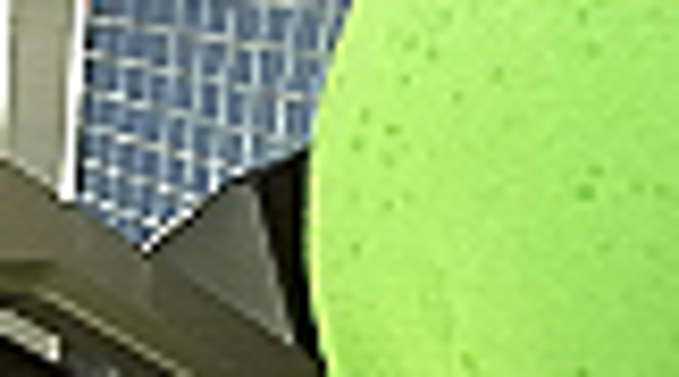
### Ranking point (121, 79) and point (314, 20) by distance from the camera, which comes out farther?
point (121, 79)

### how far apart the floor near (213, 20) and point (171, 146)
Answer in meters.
0.184 m

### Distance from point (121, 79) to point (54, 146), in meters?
0.176 m

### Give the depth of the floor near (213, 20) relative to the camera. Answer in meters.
0.994 m

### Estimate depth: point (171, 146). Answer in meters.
1.057 m

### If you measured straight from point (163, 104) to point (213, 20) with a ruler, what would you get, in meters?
0.148 m

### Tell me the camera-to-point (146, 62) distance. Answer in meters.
1.092 m

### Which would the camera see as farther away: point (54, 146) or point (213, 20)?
point (54, 146)

